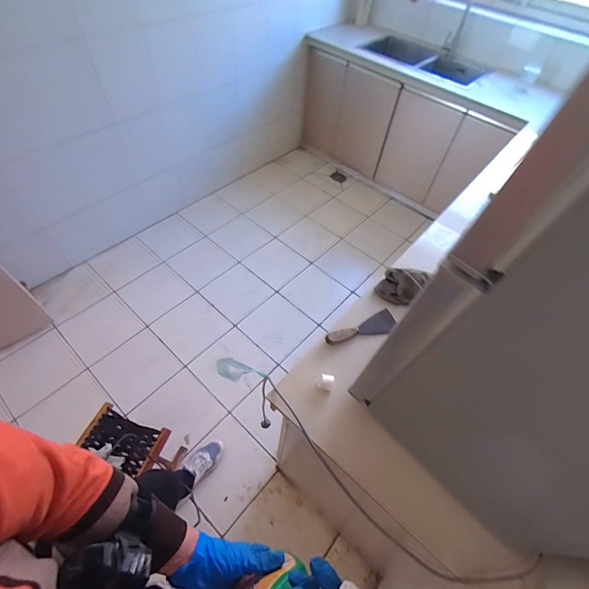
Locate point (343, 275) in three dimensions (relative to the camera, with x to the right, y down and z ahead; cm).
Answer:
(30.0, -11.9, 197.7)

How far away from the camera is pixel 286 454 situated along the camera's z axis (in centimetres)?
126.4

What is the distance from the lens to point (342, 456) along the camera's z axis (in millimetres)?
628

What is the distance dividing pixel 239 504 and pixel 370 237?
1682 millimetres

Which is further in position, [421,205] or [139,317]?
[421,205]

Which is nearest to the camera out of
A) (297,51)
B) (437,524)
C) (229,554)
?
(229,554)

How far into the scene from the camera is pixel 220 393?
143.5 cm

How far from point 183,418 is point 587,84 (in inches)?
58.75

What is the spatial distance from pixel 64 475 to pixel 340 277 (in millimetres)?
1753

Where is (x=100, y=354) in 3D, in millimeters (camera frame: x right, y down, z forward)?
(-893, 277, 1484)

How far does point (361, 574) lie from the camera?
3.516 feet

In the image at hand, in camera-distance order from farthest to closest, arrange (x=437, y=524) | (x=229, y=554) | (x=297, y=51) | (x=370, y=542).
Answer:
(x=297, y=51), (x=370, y=542), (x=437, y=524), (x=229, y=554)

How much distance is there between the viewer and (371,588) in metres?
1.049

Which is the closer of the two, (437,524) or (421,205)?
(437,524)

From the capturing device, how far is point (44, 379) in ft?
4.611

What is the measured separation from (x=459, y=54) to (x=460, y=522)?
2.607 m

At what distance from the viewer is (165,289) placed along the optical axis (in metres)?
1.728

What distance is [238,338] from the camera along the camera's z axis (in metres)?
1.613

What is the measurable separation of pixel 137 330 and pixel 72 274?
0.516 m

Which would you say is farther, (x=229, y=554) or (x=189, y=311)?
(x=189, y=311)

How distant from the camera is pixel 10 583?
0.235 metres

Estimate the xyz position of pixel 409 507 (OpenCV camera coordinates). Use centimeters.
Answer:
(20.7, 38.2, 57.8)

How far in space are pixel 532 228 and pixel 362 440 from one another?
507mm
